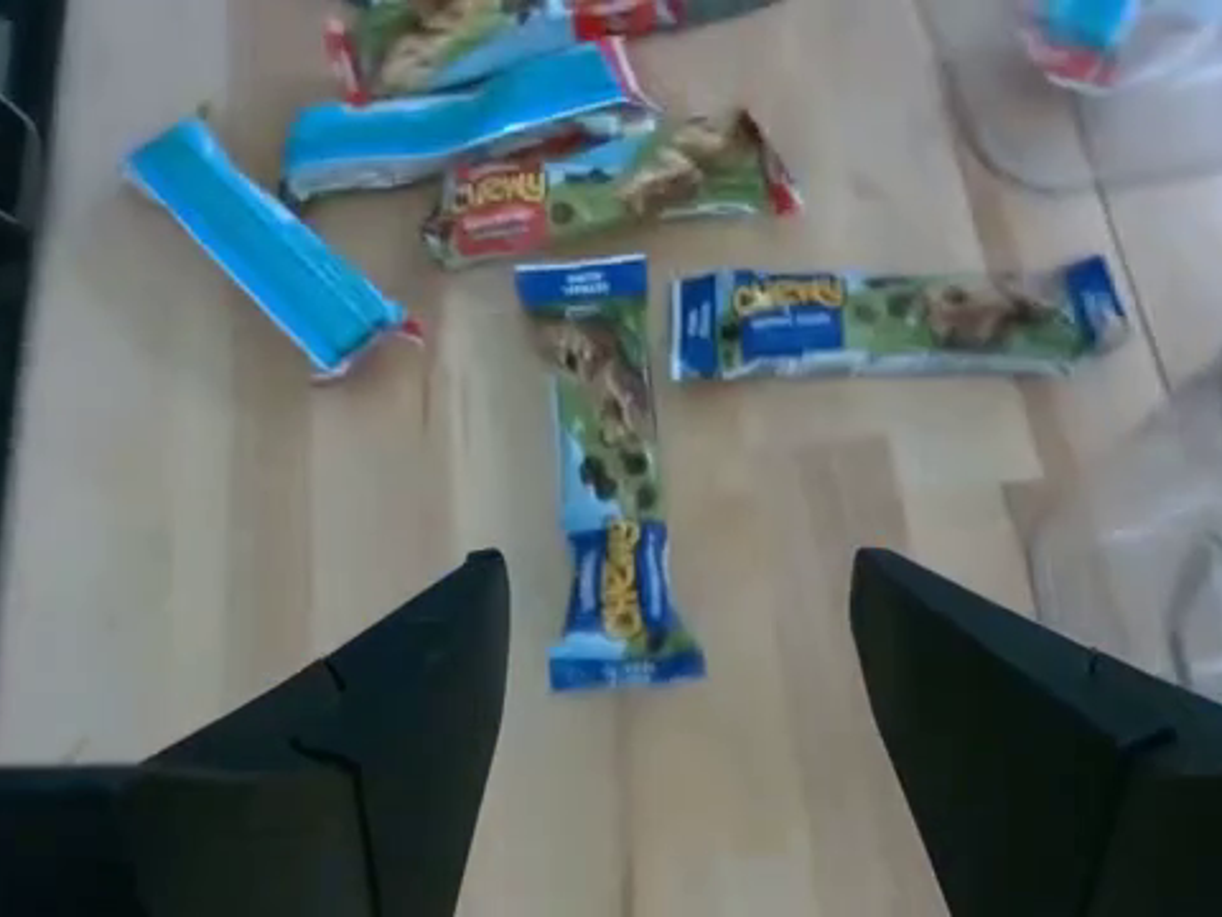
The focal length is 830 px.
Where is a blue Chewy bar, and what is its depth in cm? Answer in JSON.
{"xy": [324, 304], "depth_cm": 25.3}
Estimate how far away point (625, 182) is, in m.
0.256
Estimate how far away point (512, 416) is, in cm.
26.0
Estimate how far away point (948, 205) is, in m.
0.276
